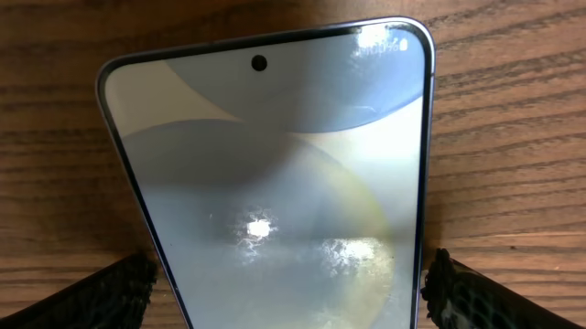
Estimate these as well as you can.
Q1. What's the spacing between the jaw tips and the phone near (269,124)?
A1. The distance separating the phone near (269,124) from the fingertips is 50 mm.

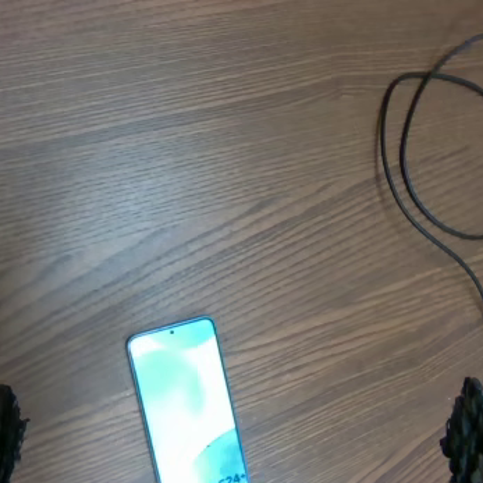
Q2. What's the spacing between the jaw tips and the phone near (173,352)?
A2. The distance separating the phone near (173,352) from the fingertips is 292 mm.

